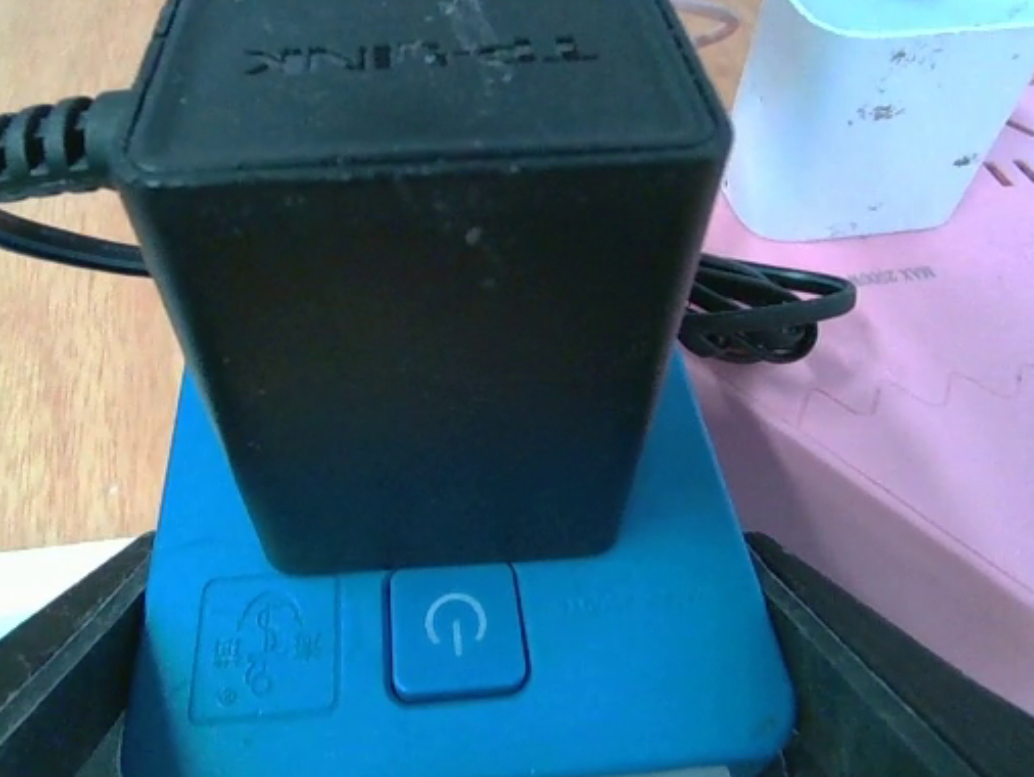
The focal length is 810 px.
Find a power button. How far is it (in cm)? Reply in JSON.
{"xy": [452, 616], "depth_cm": 7.6}
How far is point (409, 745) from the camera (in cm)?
6.8
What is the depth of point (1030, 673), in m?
0.11
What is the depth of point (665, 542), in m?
0.08
